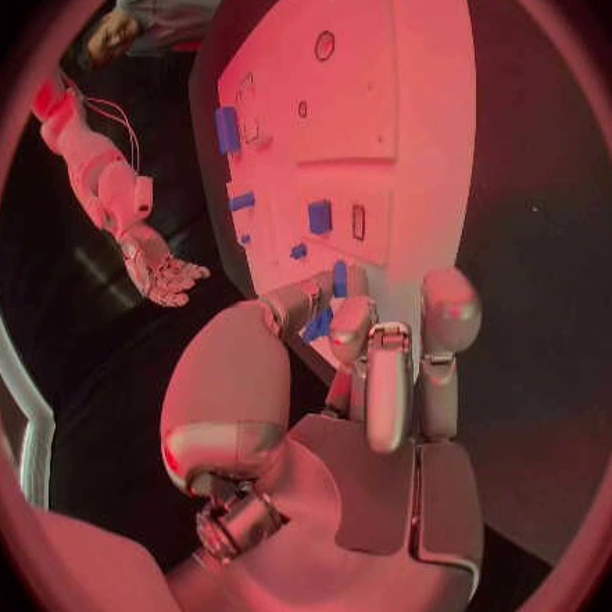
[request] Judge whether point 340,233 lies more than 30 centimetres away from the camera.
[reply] no
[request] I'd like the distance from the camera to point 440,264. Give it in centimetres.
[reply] 11 centimetres
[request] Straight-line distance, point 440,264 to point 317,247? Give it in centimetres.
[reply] 13 centimetres
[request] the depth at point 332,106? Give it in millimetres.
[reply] 117 millimetres
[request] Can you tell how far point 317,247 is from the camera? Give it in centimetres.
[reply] 21 centimetres
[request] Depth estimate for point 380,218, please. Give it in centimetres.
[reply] 13 centimetres
